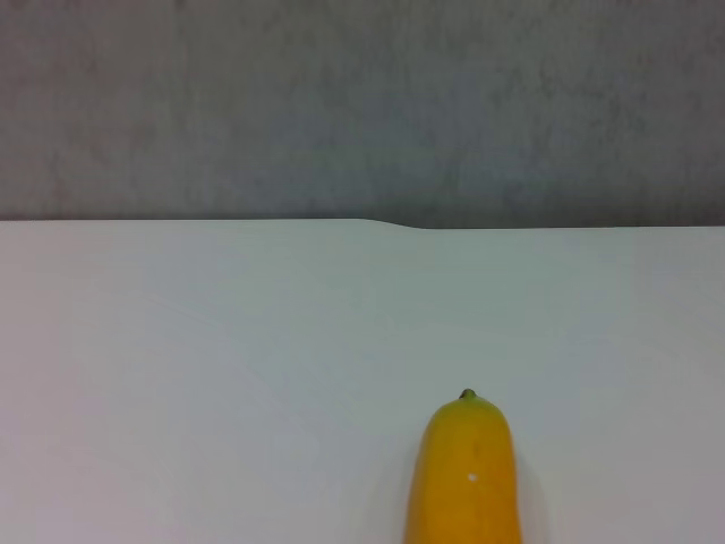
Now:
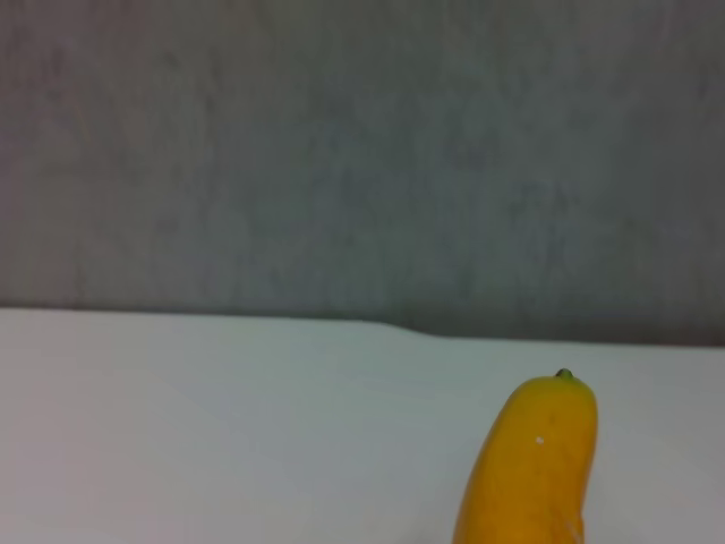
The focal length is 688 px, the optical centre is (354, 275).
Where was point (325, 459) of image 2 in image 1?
[317, 343]
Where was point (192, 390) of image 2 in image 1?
[182, 288]
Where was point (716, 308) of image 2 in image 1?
[703, 188]
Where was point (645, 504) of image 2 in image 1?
[630, 368]
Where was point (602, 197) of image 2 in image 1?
[587, 78]
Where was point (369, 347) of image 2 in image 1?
[357, 241]
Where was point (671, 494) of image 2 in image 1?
[656, 358]
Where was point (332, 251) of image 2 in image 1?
[314, 147]
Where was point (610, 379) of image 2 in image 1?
[596, 259]
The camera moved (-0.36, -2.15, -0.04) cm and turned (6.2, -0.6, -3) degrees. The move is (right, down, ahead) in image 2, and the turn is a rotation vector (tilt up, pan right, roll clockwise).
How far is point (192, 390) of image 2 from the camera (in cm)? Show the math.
Match in image 1: (182, 288)
Lens distortion: small
With the camera's turn undone = (182, 288) rotated by (-6.2, 0.6, 3) degrees = (186, 354)
Disparity in y = 354 - 390 = -36 px
Pixels from centre = 354 - 275 = 79 px
Depth = (focal length × move down - pixels from centre × move ahead) / disparity = (688 × (-2.15) - 79 × (-0.04)) / (-36) = (-1479.2 - (-3.16)) / (-36) = -1476.04 / (-36) = 41.0 cm
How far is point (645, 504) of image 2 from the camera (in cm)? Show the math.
Match in image 1: (630, 368)
Lens distortion: small
With the camera's turn undone = (630, 368) rotated by (-6.2, 0.6, 3) degrees = (637, 461)
Disparity in y = 461 - 504 = -43 px
Pixels from centre = 461 - 275 = 186 px
Depth = (focal length × move down - pixels from centre × move ahead) / disparity = (688 × (-2.15) - 186 × (-0.04)) / (-43) = (-1479.2 - (-7.44)) / (-43) = -1471.76 / (-43) = 34.2 cm
